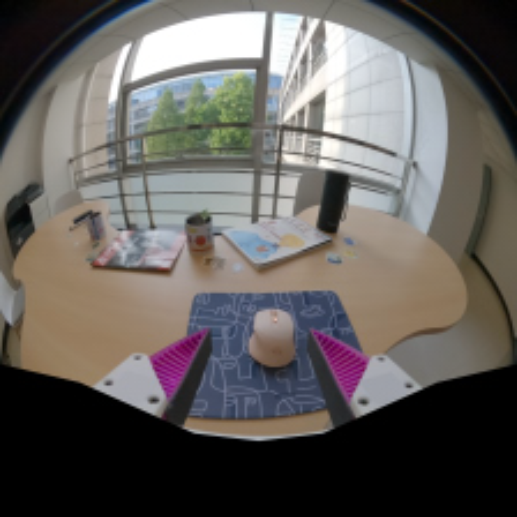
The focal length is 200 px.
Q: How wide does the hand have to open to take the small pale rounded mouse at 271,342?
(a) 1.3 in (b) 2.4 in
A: b
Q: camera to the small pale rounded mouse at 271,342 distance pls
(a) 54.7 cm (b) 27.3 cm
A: b
